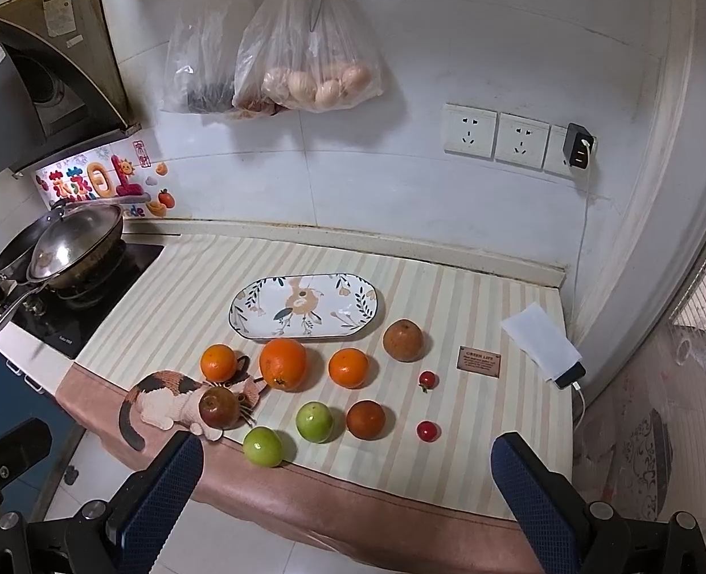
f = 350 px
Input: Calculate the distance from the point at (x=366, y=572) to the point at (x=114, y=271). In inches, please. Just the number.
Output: 46.9
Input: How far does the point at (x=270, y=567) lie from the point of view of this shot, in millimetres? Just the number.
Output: 881
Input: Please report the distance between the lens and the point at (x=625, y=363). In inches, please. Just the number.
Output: 20.4
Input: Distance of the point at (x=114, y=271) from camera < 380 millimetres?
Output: no
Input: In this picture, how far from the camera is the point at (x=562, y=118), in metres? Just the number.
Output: 0.456
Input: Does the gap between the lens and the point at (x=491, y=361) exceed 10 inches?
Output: yes
